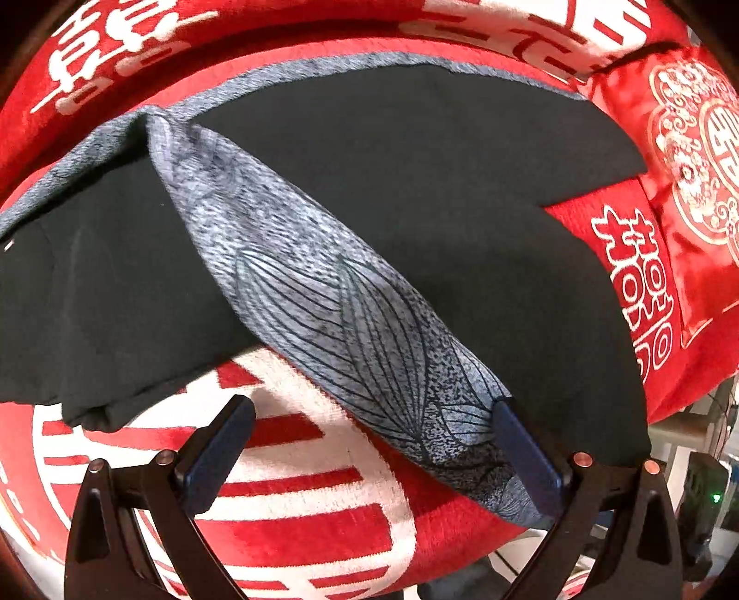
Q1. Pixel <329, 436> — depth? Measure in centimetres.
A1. about 11.9 cm

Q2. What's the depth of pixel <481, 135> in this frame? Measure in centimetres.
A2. about 16.1 cm

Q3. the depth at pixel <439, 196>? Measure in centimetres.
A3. about 14.4 cm

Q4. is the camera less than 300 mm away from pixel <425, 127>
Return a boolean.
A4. true

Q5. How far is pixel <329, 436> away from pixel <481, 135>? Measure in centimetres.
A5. about 20.8 cm

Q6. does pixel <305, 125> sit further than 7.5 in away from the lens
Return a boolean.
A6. false

